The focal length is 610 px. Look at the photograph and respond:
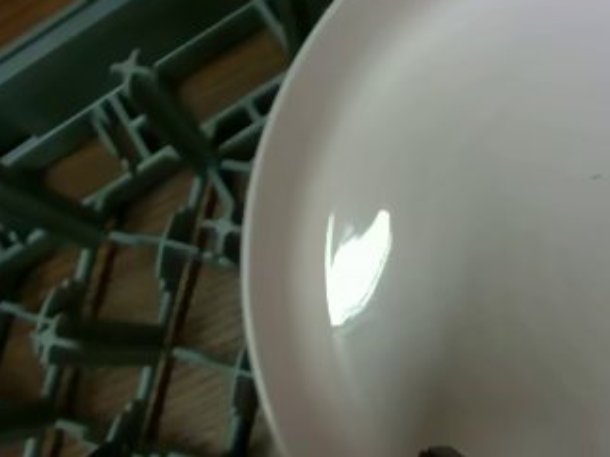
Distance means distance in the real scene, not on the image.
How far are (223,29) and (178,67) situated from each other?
0.081ft

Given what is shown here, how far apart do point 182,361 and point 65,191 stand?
0.294 feet

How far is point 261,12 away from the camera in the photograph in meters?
0.255

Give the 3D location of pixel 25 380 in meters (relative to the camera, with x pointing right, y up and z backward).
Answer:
(-0.114, -0.062, -0.242)

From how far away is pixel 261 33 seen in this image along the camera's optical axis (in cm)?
26.2

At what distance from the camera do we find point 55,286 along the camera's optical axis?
0.774 feet

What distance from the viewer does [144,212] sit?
0.252m

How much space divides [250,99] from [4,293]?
0.428 ft

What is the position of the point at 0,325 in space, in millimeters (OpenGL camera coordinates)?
(-127, -41, -248)

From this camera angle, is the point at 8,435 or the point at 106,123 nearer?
the point at 8,435

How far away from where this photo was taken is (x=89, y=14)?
0.698 ft

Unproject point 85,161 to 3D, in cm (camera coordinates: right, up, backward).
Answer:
(-9.4, 2.9, -26.0)

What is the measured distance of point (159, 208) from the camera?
25.1 cm

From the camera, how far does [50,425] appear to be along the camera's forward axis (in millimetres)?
234

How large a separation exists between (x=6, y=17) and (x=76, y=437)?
176mm

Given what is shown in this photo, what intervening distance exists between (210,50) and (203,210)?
69mm

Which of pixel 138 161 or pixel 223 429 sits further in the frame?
pixel 138 161

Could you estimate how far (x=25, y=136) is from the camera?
25.0cm

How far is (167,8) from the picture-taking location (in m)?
0.228

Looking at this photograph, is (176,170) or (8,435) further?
(176,170)
